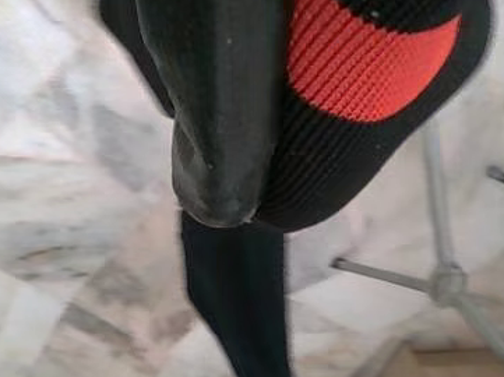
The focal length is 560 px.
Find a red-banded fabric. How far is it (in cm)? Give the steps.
Location: (355, 69)
Endpoints: (291, 17), (427, 82)
Span in the image = √((427 - 291)² + (82 - 17)²) = 151 px
Real span ≈ 1.8 cm
Depth = focal length × real span / span in the image = 560 × 1.8 / 151 = 6.7 cm
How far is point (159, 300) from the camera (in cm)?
123.6
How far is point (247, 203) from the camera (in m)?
0.087
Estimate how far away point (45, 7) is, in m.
0.800
